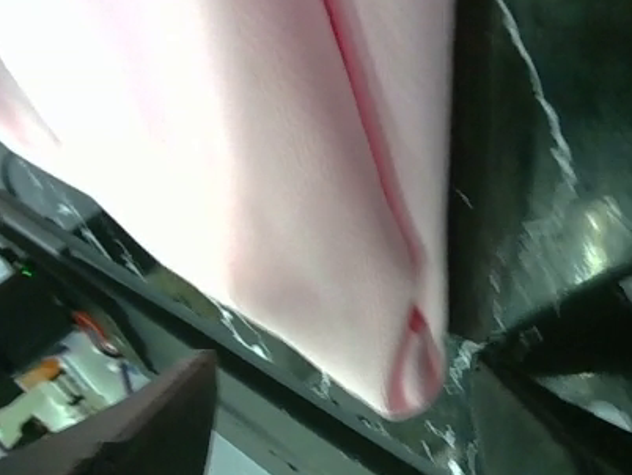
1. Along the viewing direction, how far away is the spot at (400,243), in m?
Close to 0.113 m.
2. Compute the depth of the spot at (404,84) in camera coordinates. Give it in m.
That's 0.094 m.
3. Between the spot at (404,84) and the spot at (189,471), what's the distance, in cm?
It's about 8.5 cm.
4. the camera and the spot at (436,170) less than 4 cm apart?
no
